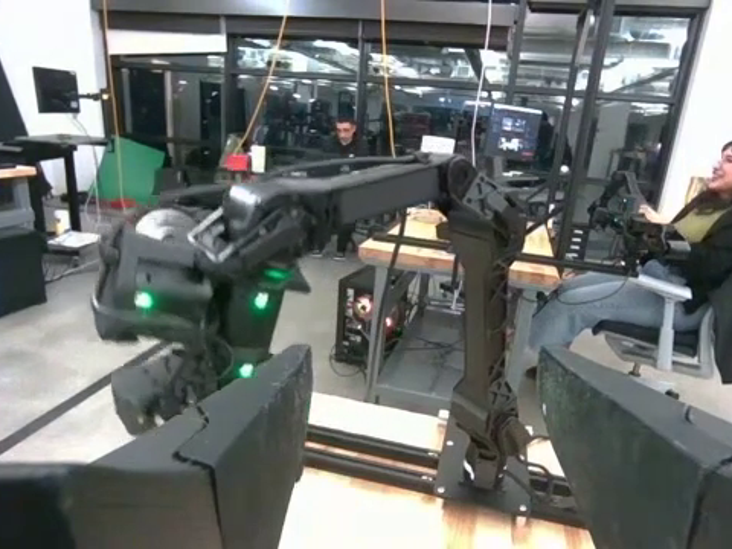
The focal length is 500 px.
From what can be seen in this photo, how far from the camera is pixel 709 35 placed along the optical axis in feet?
12.348

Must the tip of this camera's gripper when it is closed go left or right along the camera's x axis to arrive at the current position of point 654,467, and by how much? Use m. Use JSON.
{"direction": "right", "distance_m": 0.027}

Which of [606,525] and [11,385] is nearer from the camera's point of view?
[606,525]

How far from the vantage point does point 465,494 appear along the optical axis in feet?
2.126

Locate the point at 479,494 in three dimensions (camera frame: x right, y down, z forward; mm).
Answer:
(152, 294, 648)

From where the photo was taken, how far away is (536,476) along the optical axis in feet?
2.239

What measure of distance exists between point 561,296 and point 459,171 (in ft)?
5.287

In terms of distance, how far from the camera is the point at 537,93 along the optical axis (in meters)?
3.923

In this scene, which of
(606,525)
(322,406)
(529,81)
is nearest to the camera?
(606,525)

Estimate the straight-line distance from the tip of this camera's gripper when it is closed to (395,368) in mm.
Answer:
2295

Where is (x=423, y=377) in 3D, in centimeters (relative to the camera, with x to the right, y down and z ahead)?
(26.7, 47.9, 228.9)

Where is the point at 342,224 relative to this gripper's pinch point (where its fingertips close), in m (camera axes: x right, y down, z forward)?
(-0.033, -0.061, 0.306)

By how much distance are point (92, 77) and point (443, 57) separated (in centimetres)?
337.7

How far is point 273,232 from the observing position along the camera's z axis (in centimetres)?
36.7

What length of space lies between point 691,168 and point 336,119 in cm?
313.5

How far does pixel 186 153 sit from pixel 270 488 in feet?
17.903

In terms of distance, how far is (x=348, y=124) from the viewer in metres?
4.430

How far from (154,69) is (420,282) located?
3.724 meters

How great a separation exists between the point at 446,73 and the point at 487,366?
425.6cm

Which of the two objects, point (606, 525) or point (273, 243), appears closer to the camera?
point (606, 525)

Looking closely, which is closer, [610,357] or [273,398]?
[273,398]

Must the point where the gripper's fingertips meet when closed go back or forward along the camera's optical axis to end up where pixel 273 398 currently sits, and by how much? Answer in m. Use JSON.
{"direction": "back", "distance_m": 0.030}

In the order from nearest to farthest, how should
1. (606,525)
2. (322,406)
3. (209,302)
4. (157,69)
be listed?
(606,525) → (209,302) → (322,406) → (157,69)

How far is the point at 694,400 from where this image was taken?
104.61 inches

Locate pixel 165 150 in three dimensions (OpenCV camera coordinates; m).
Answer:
(-2.043, -1.267, 5.103)

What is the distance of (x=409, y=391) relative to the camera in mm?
2128

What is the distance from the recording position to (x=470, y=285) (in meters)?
0.560
